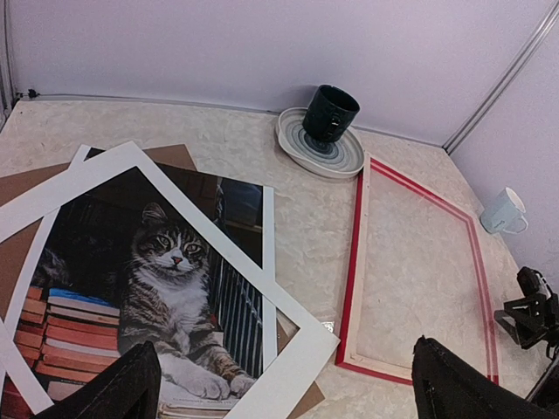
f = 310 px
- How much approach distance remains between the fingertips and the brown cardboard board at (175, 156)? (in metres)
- Estimated 0.366 metres.
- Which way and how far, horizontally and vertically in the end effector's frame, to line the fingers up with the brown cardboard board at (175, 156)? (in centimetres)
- The gripper should go 15.4 centimetres left and 3.4 centimetres down.
